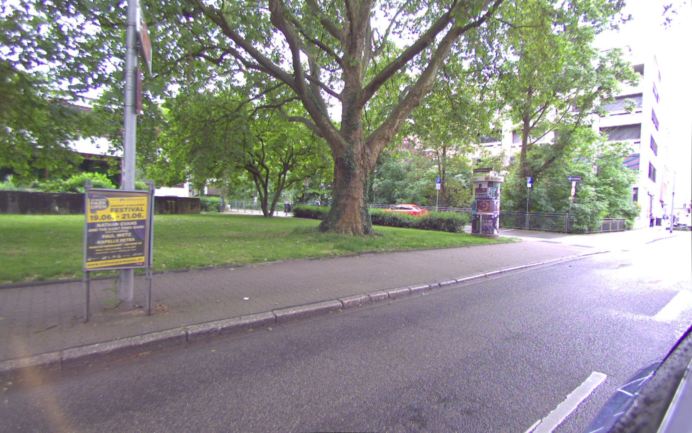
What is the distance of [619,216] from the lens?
28184 millimetres

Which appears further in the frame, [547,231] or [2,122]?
[547,231]

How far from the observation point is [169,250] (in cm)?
837

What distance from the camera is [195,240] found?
34.0 ft

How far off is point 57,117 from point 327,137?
8.76 metres

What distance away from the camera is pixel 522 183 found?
2600cm

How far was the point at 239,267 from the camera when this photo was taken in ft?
25.0

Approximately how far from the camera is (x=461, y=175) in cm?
3725

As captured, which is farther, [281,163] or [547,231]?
[281,163]

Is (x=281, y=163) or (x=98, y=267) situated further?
(x=281, y=163)

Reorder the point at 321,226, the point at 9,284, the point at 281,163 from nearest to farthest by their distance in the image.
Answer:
the point at 9,284 < the point at 321,226 < the point at 281,163

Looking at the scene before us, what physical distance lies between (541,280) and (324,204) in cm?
740

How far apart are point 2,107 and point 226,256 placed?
9.05 m

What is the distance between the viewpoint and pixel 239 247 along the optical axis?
30.4ft

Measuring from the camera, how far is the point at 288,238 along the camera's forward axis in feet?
37.5

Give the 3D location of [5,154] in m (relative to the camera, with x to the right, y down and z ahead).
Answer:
(-13.48, -2.21, 14.36)

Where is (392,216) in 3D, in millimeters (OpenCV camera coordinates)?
(3330, 256, 23227)

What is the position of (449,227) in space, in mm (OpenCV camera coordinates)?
(6229, 825, 20531)

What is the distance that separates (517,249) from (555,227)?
15579mm

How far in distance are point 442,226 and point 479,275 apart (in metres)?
13.2

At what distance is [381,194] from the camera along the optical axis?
38.3m

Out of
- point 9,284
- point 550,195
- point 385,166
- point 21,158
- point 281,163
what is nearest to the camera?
point 9,284

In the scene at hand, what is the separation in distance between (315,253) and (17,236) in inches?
332
